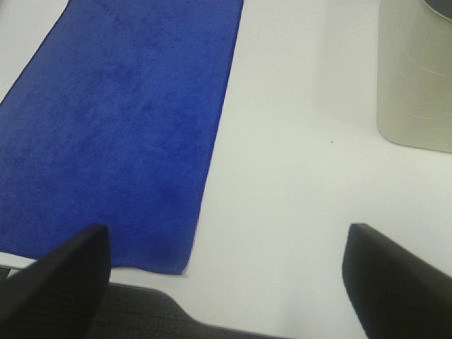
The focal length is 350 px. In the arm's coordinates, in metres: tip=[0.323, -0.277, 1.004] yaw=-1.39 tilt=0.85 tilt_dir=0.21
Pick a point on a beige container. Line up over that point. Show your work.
Beige container: at (414, 46)
Going straight down, the gripper lands at: (229, 311)
Gap right in the picture ~ 0.187 m
Gap up in the picture ~ 0.232 m
Picture right, in the arm's axes = (cos(yaw), sin(yaw)) = (cos(-1.39), sin(-1.39)) = (0.180, -0.984)
Picture up, in the arm's axes = (-sin(yaw), cos(yaw)) = (0.984, 0.180)
Move = gap right * picture right + gap up * picture up = 0.187 * (0.180, -0.984) + 0.232 * (0.984, 0.180) = (0.262, -0.142) m
Goal = tip + move = (0.323, -0.277) + (0.262, -0.142) = (0.585, -0.419) m
Length of the move = sqrt(0.262**2 + (-0.142)**2) = 0.298 m
Lined up already (within 0.02 m)? 0.298 >= 0.02, so no
